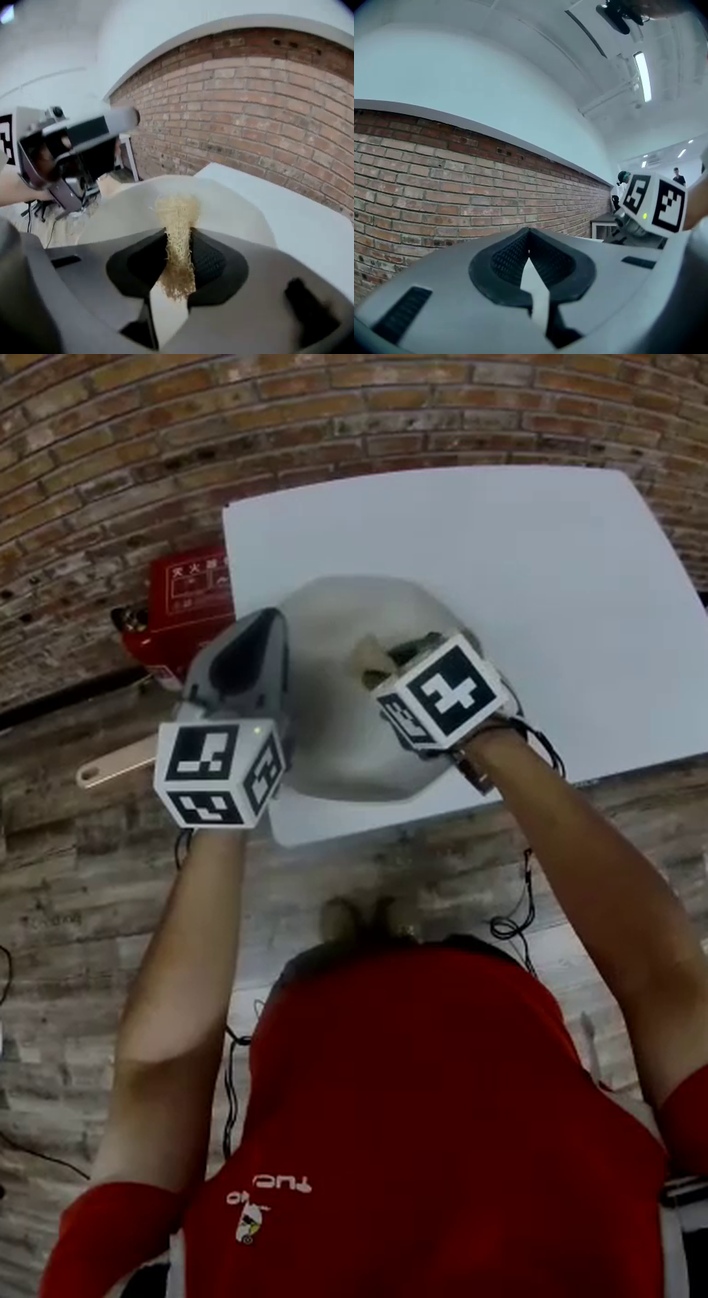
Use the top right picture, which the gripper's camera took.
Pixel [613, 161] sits 281.3 centimetres from the camera.
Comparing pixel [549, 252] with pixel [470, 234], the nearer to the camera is pixel [549, 252].
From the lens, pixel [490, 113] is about 58.1 centimetres away.
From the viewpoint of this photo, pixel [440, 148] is 47.7 centimetres away.
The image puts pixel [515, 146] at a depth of 83.1 centimetres.
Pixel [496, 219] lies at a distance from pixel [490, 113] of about 67.9 centimetres.
